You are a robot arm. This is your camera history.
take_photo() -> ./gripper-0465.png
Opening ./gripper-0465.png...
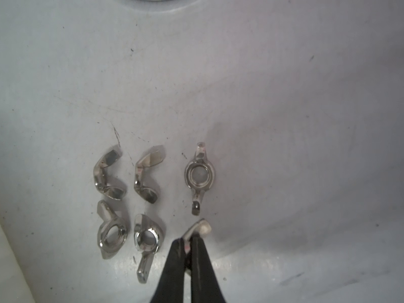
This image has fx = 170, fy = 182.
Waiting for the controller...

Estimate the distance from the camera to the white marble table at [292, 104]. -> The depth is 11.2 centimeters.
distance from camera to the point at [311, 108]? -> It's about 11.1 centimeters away.
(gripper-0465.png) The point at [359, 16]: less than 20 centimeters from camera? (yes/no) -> yes
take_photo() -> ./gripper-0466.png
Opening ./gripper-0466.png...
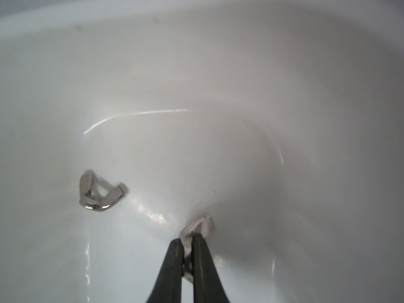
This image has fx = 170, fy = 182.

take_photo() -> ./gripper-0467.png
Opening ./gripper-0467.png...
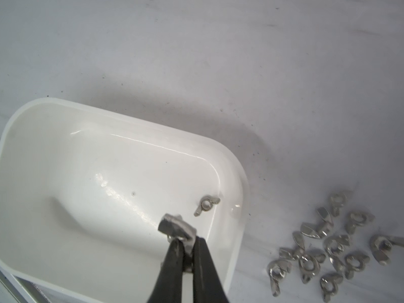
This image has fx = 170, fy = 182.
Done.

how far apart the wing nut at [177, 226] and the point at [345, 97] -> Just about 25.1 centimeters.
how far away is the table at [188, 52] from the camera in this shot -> About 22.0 centimeters from the camera.
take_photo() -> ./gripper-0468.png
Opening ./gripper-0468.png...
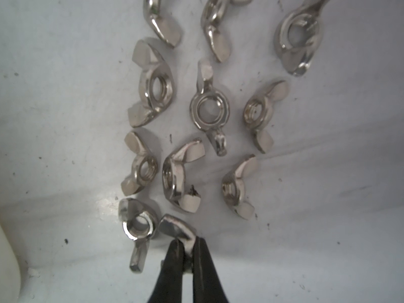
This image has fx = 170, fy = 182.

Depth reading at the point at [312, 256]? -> About 10.8 centimeters.
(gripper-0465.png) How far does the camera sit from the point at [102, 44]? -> 12.4 centimeters from the camera.
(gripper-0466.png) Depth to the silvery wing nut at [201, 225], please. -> I'd estimate 10.3 centimeters.
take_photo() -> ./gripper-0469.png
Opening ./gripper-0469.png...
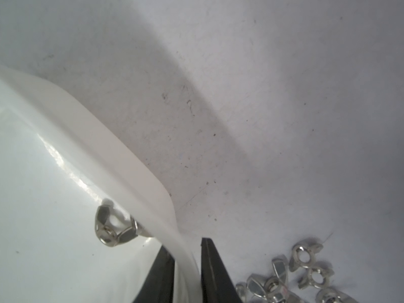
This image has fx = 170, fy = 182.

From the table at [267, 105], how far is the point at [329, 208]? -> 10.3 centimeters
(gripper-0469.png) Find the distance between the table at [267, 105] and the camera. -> Depth: 12.4 centimeters.
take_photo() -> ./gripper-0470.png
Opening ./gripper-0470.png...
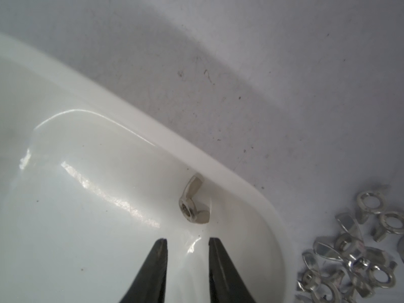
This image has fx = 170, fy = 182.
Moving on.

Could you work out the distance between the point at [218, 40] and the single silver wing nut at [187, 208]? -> About 10.7 centimeters, straight-line.
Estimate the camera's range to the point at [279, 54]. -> Approximately 11.6 centimeters.
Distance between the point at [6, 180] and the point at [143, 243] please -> approx 9.6 centimeters
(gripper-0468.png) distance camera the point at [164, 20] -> It's about 7.9 centimeters away.
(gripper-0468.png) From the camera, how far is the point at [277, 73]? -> That's 8.9 centimeters.
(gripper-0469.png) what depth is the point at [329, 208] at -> Around 15.4 centimeters.
